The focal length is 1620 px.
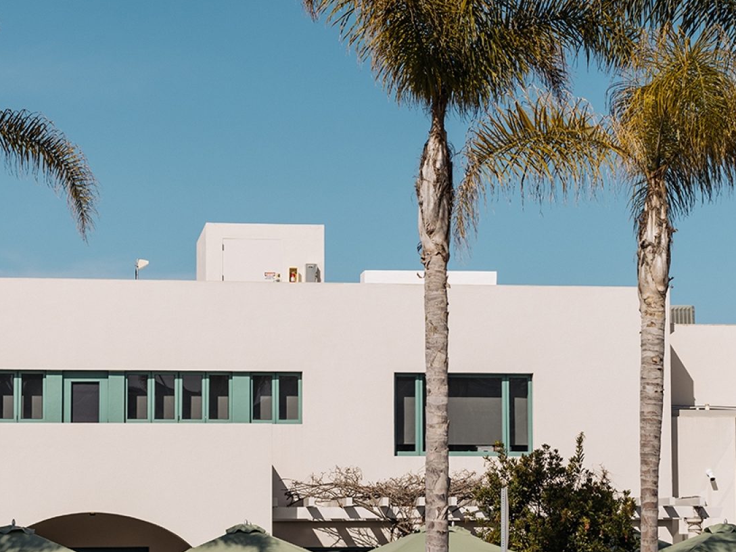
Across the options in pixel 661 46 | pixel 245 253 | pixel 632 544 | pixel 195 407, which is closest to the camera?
pixel 661 46

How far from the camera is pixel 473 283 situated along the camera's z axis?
33106 millimetres

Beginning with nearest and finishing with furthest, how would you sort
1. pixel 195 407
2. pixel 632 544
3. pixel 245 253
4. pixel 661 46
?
pixel 661 46 < pixel 632 544 < pixel 195 407 < pixel 245 253

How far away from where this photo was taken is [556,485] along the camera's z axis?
80.9 feet

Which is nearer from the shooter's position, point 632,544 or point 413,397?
point 632,544

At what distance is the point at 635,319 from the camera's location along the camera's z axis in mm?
30565

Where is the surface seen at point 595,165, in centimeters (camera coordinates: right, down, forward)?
(276, -134, 1961)

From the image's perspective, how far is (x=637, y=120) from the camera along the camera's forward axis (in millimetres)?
19304

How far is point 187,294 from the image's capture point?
29.8 m

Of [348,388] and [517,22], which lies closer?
[517,22]

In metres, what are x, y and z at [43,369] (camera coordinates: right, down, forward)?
(-5.83, 1.69, 29.38)

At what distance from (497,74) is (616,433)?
12051mm

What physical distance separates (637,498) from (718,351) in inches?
197

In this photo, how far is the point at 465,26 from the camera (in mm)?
19667

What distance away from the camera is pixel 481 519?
27.8 metres

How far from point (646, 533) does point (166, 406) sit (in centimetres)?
1289

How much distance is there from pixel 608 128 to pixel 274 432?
11.7 meters

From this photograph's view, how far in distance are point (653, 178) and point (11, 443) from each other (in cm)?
1262

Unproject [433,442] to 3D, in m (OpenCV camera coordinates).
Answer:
(0.76, 1.95, 18.90)

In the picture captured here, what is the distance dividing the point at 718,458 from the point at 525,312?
4.88 m

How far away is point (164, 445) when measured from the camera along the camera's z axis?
89.6 feet

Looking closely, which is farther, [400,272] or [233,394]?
[400,272]

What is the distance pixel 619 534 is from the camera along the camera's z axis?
24287 millimetres
